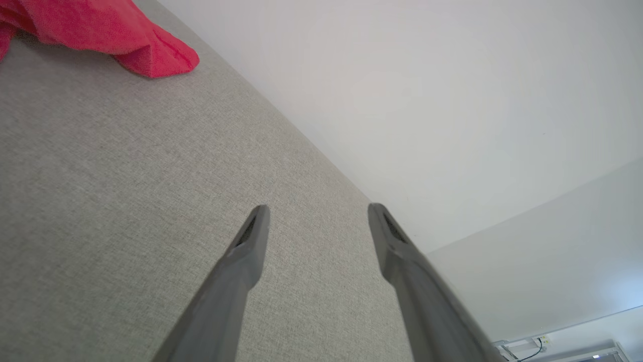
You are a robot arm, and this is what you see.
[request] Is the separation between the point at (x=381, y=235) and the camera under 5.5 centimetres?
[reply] no
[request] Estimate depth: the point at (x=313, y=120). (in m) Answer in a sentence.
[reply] In camera coordinates, the point at (x=313, y=120) has a depth of 0.61 metres.
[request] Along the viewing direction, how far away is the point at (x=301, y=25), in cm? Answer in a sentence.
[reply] Seen from the camera, the point at (x=301, y=25) lies at a depth of 49 centimetres.
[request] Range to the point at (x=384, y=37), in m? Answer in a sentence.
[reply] The point at (x=384, y=37) appears at a camera distance of 0.49 metres.
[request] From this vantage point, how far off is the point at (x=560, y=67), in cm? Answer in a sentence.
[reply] Relative to the camera, the point at (x=560, y=67) sits at a depth of 49 centimetres.
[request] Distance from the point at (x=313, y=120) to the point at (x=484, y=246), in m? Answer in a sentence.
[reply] Going straight from the point at (x=484, y=246) to the point at (x=313, y=120) covers 0.81 metres.
